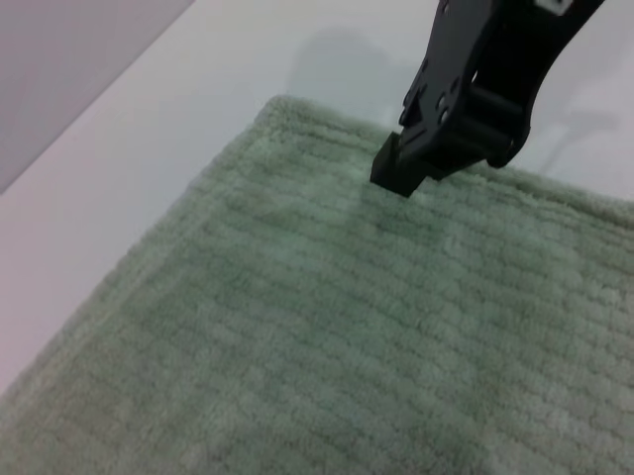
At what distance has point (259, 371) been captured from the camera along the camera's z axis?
0.791 ft

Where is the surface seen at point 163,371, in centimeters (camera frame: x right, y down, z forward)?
(-6.0, 5.4, 24.9)

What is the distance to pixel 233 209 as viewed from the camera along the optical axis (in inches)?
11.48

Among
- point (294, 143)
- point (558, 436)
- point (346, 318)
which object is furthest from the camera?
point (294, 143)

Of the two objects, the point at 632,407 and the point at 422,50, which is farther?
the point at 422,50

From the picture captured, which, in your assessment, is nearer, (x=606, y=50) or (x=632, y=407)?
(x=632, y=407)

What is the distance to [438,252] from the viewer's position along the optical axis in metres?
0.26

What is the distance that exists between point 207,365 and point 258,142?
4.81 inches

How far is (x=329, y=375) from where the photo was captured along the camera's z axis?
235mm

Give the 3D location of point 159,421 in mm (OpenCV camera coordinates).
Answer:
(-58, 71, 237)

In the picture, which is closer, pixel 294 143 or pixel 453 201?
pixel 453 201

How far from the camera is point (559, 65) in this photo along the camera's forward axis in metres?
0.31

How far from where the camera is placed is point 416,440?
21.6 cm

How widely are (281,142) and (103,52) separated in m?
0.13

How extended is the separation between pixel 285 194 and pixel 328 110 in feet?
0.18

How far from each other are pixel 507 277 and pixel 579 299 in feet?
0.09

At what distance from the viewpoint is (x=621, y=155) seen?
26.8 centimetres

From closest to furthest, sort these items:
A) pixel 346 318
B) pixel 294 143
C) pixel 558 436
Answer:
1. pixel 558 436
2. pixel 346 318
3. pixel 294 143

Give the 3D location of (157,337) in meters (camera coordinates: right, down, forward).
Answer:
(-0.065, 0.042, 0.259)

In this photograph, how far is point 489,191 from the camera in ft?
0.88

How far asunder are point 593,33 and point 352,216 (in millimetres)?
164

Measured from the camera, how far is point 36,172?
1.122 ft

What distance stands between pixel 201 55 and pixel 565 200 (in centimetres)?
22.8
